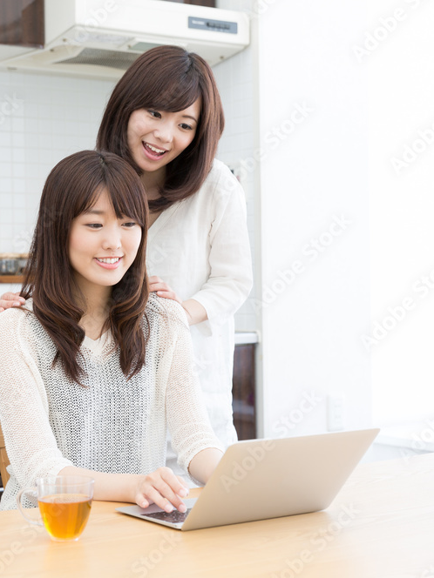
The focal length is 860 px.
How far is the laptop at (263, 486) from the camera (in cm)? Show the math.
Edge pixels: (117, 509), (349, 474)
Real span ≈ 27.5 cm
Span in pixels = sqrt((349 - 117)^2 + (509 - 474)^2) = 235 px
Distance from the camera = focal length * real span / span in pixels = 860 * 27.5 / 235 = 100.6 cm
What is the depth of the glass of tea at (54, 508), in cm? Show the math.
Edge pixels: (16, 502), (92, 502)
Real span ≈ 8.3 cm
Span in pixels = 92 - 16 = 76 px
Distance from the camera = focal length * real span / span in pixels = 860 * 8.3 / 76 = 93.9 cm
